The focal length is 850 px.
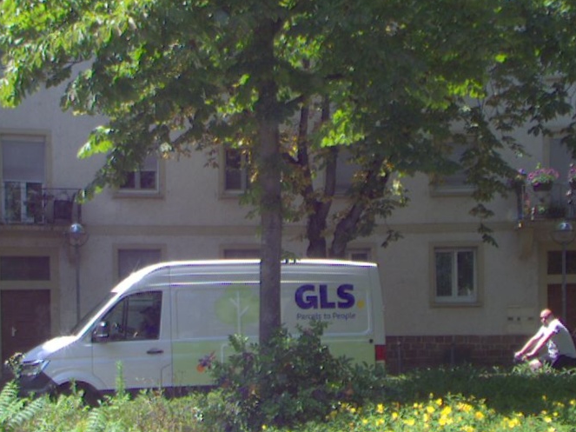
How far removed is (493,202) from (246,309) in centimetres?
1374

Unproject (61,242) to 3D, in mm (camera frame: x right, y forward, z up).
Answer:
(-6263, 23149, -667)

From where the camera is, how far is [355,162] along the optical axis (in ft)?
68.3

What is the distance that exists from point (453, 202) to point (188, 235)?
7.57m

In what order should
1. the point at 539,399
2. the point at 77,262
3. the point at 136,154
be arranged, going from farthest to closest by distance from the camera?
the point at 77,262 → the point at 136,154 → the point at 539,399

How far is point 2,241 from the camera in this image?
74.2 ft

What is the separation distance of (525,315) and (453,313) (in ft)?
6.33

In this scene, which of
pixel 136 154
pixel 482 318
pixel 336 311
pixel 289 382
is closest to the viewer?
pixel 289 382

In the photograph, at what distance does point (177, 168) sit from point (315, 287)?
11795mm

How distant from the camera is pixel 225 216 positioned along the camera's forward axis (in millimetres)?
24390

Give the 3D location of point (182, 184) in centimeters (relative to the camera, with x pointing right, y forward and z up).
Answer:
(-299, 2425, 85)

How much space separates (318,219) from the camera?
21271 millimetres

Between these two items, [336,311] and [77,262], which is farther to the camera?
[77,262]

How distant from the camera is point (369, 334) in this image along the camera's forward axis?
13.4 metres

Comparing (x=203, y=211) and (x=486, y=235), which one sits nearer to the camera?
(x=486, y=235)

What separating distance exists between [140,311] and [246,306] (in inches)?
63.6

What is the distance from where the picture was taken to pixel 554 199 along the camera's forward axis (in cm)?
2516

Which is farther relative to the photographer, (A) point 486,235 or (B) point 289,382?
(A) point 486,235

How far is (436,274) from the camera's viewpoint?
82.5ft

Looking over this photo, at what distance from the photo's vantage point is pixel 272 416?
24.4ft

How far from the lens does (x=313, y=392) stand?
7228mm

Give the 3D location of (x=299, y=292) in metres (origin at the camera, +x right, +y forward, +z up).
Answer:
(0.15, 13.30, -1.15)

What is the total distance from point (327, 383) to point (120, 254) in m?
16.6
